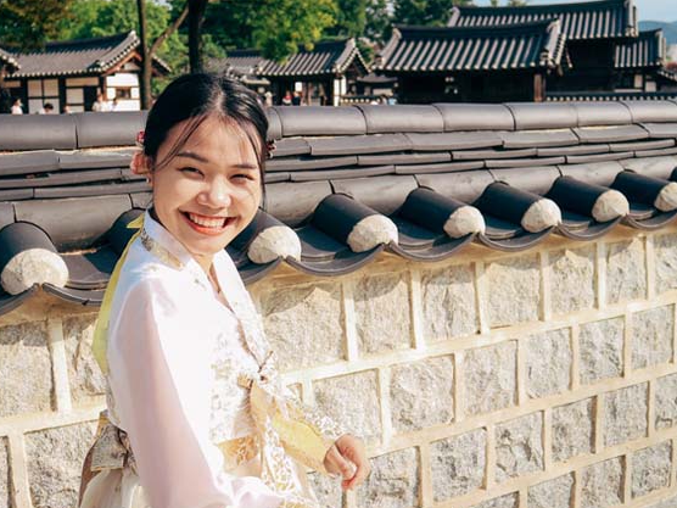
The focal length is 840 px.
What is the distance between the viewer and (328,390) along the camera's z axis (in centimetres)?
376

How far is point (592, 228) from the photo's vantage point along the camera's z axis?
14.0 feet

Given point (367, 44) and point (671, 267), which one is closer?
point (671, 267)

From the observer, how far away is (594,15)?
3020 cm

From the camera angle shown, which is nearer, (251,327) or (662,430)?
(251,327)

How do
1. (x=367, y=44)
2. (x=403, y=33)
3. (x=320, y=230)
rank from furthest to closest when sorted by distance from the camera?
(x=367, y=44)
(x=403, y=33)
(x=320, y=230)

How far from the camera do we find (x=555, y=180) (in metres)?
4.60

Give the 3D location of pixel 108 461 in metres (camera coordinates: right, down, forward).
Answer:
(-0.55, 0.50, 2.00)

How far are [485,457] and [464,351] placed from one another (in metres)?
0.60

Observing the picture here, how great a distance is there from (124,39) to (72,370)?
102 ft

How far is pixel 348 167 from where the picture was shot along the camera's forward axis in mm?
4001

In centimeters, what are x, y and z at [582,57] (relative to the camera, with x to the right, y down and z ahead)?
(850, -688, 3026)

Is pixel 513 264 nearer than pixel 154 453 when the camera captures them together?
No

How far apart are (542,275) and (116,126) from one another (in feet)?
7.55

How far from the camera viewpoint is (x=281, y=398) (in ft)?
6.52

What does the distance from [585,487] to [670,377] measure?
2.93ft

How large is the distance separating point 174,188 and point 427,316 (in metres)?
2.39

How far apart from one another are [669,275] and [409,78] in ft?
62.1

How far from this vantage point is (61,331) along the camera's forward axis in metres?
3.02

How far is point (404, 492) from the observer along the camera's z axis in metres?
4.09

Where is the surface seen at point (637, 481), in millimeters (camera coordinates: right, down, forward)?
(1736, 1330, 5153)

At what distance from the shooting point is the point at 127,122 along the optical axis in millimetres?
3444

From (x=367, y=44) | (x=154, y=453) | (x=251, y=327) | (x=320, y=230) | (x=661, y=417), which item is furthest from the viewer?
(x=367, y=44)
